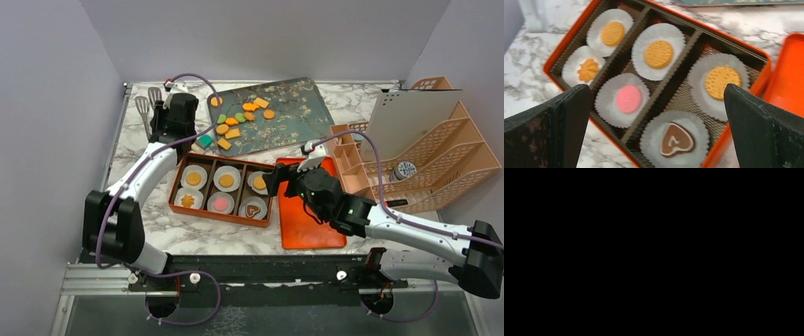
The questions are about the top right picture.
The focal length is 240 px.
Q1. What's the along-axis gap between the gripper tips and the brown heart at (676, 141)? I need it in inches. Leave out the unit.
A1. 1.5

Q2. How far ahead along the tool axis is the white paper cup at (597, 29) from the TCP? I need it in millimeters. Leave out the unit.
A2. 253

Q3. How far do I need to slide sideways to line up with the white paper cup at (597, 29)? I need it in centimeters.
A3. 12.0 to the left

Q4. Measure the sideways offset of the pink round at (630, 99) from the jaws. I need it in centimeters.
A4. 4.8 to the left

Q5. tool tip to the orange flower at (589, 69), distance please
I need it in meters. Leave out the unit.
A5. 0.303

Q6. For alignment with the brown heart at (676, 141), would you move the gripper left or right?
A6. right

